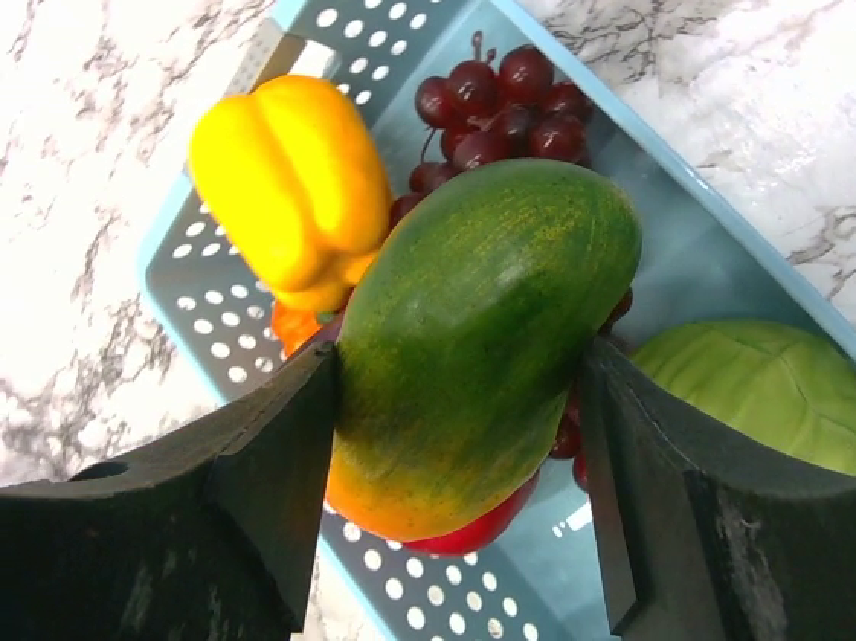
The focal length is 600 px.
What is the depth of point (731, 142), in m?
0.240
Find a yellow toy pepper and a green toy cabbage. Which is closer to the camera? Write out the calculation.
Yellow toy pepper: pixel (286, 167), depth ≈ 21.2 cm
Green toy cabbage: pixel (778, 382), depth ≈ 16.2 cm
Compare the depths: 16.2 < 21.2
Closer to the camera: green toy cabbage
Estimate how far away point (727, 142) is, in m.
0.241
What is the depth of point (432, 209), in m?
0.129
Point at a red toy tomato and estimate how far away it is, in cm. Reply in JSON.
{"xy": [469, 541], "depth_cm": 23.9}
